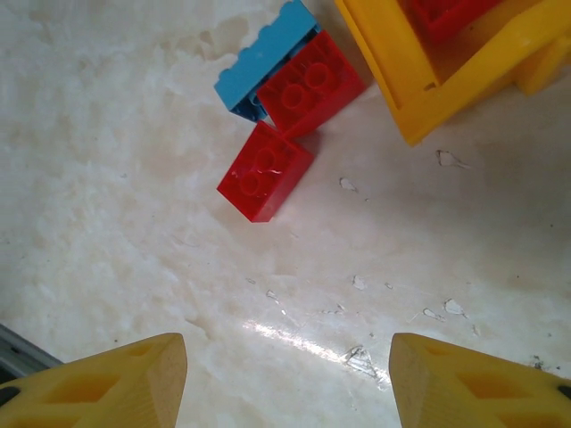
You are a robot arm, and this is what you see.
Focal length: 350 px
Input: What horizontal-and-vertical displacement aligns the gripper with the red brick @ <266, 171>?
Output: left: 11 mm, then up: 12 mm
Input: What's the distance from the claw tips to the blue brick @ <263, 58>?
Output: 147 mm
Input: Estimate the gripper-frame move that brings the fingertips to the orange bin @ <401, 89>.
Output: right: 48 mm, then up: 57 mm, then forward: 84 mm
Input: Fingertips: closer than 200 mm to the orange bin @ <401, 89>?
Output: yep
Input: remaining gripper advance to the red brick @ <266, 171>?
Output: 115 mm
